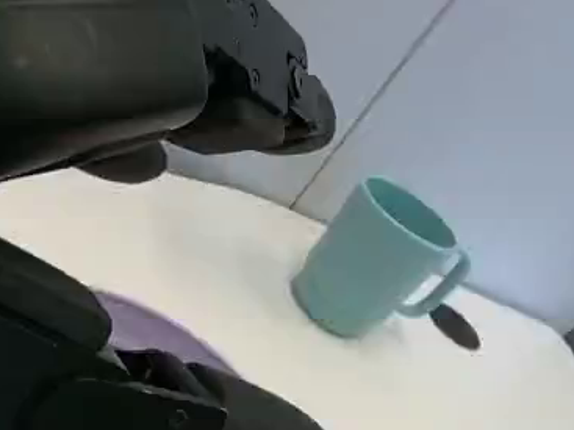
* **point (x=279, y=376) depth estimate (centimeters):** 37.1
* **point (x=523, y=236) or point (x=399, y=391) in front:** point (x=399, y=391)
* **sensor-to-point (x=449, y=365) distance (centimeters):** 51.1
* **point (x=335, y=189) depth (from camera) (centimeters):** 56.5
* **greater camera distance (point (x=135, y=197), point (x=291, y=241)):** point (x=291, y=241)
